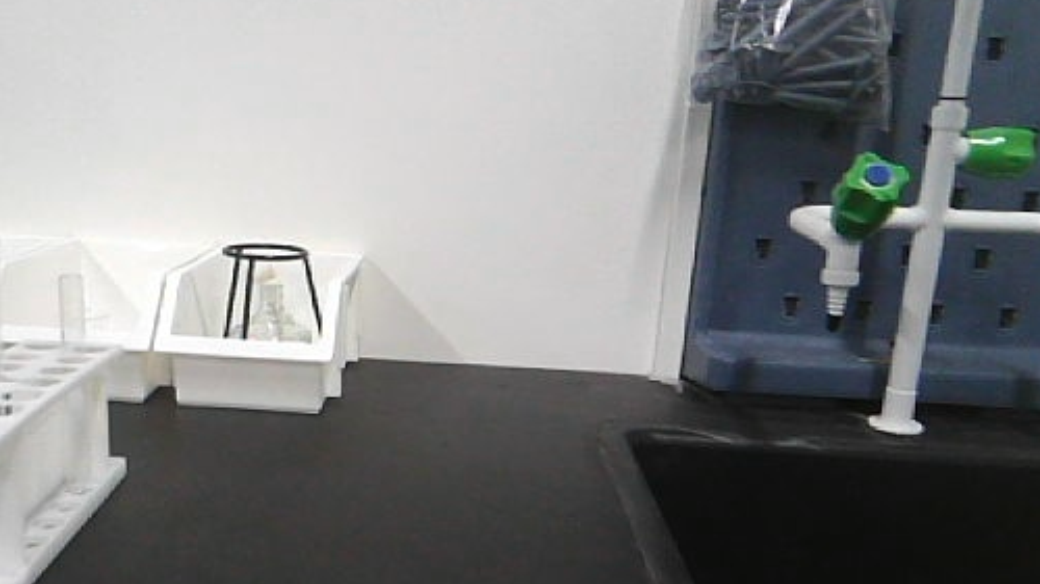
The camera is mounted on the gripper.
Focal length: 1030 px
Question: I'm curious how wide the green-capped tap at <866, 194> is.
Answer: 3.8 cm.

